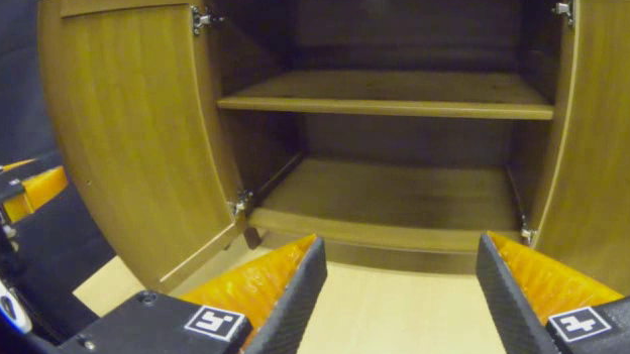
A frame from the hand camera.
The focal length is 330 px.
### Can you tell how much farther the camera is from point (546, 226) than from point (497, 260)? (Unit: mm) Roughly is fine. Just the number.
206

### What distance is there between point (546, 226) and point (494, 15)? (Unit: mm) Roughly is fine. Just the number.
432

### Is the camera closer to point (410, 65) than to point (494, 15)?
No

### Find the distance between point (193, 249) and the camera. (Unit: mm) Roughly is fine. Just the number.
460

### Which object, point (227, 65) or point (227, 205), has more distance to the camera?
point (227, 205)

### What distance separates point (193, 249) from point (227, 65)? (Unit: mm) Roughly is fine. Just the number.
318

